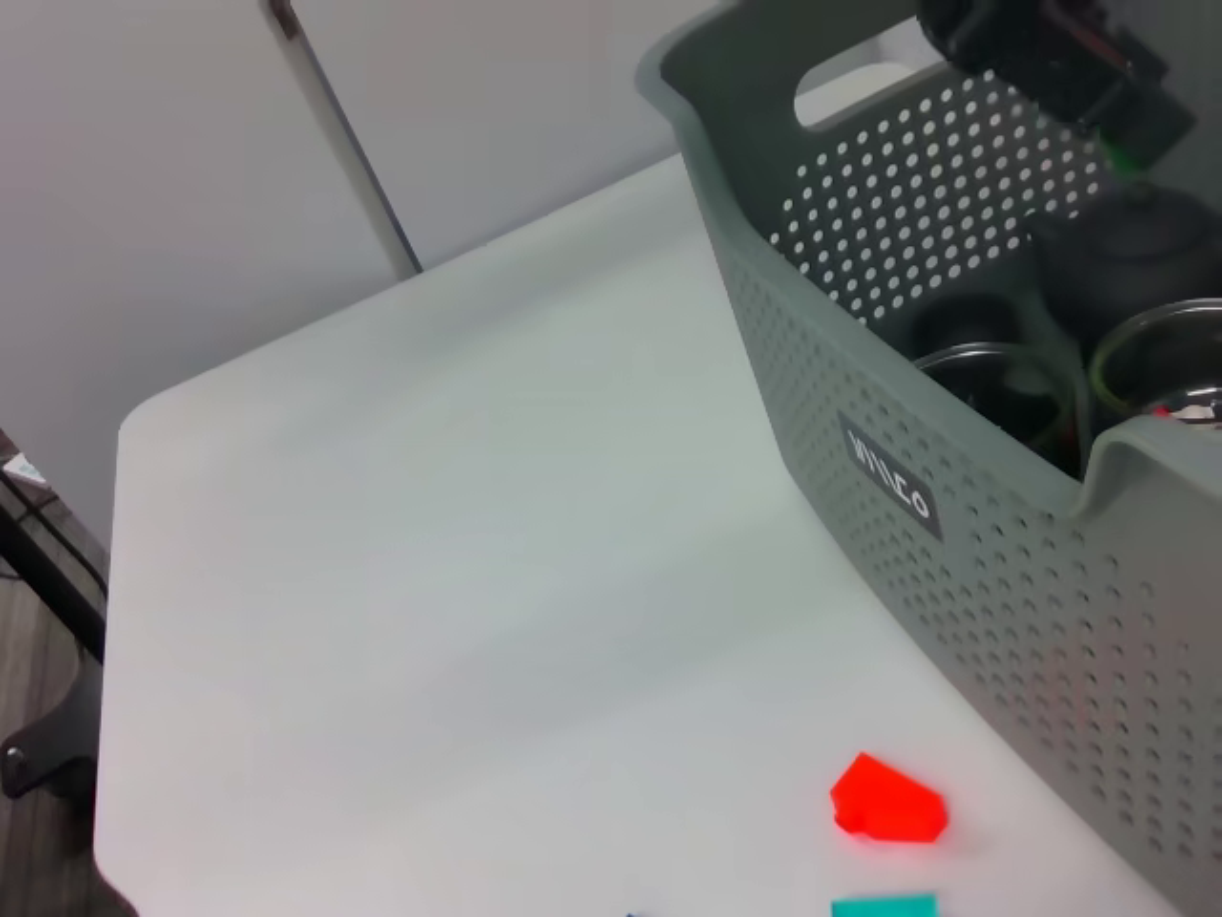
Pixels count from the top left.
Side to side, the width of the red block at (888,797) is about 0.023 m.
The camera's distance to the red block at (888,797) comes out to 0.373 m.
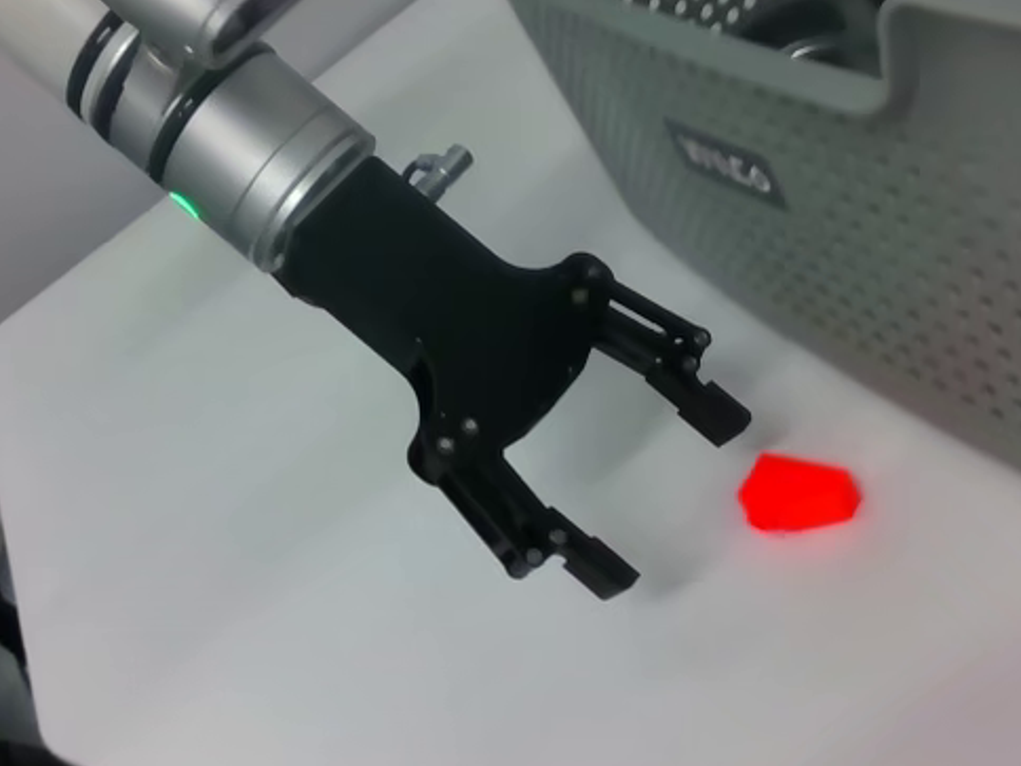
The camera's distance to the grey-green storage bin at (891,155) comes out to 0.313 m.
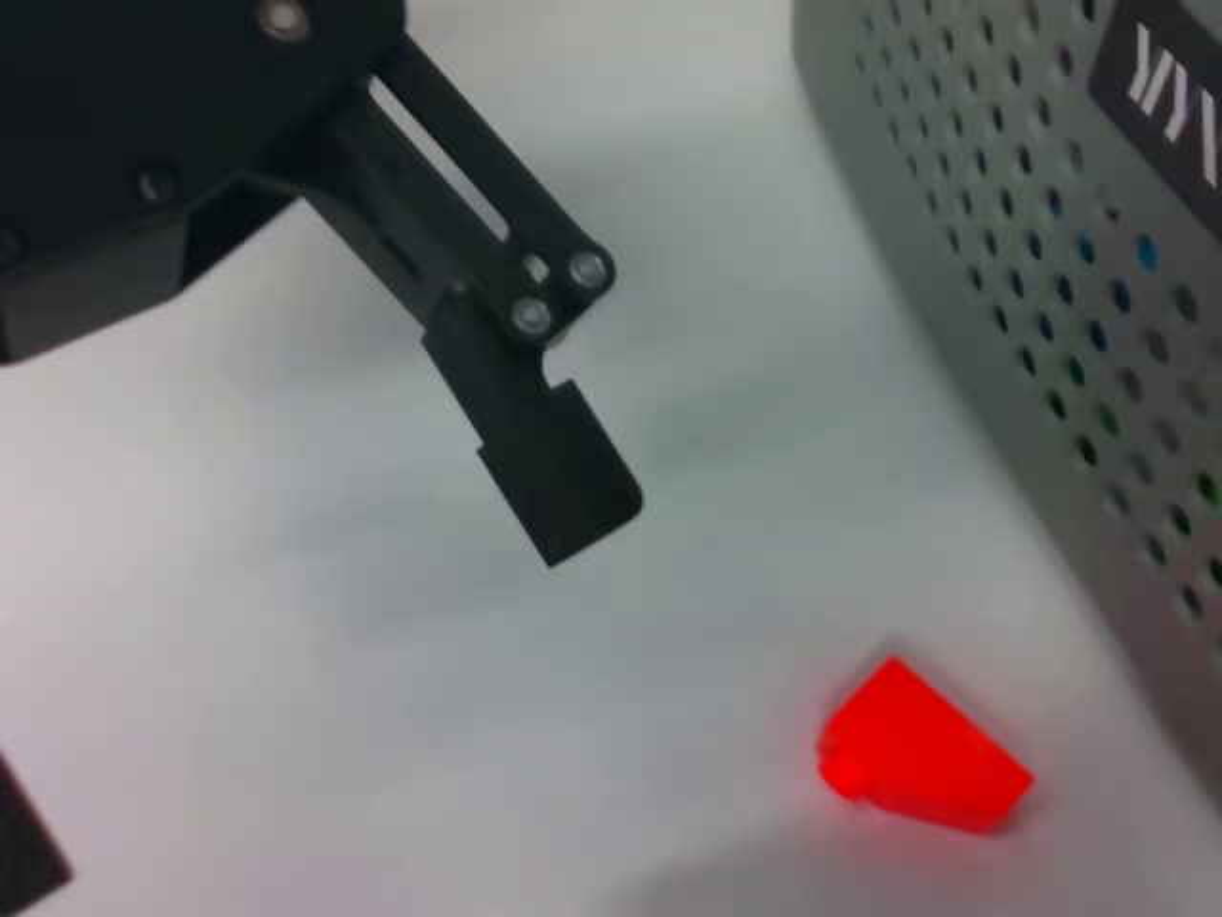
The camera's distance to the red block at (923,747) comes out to 0.200 m.
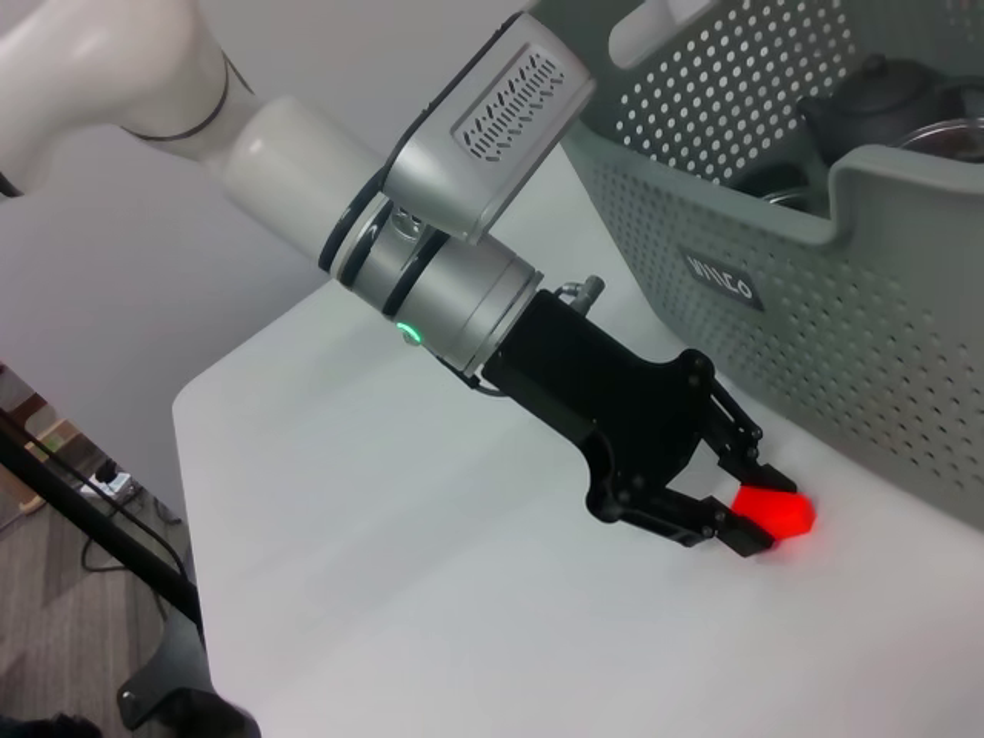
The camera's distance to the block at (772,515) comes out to 0.411 m.
